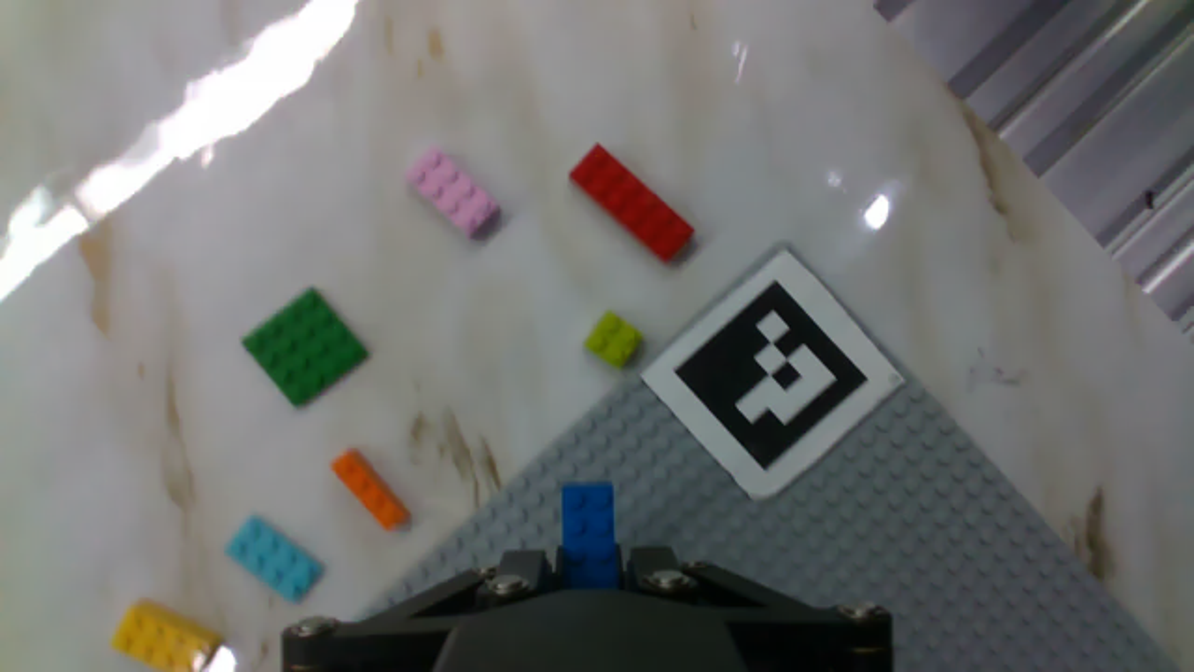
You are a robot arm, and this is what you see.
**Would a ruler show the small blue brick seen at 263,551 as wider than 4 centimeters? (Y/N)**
N

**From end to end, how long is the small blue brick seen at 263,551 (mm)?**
Estimated 32 millimeters.

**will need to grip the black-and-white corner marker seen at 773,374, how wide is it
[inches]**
I'd say 2.8 inches.

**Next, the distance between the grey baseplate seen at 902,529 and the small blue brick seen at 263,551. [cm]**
My estimate is 23.0 centimeters.

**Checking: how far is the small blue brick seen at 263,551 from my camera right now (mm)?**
Looks like 300 millimeters.

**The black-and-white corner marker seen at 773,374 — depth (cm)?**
30.7 centimeters from the camera.

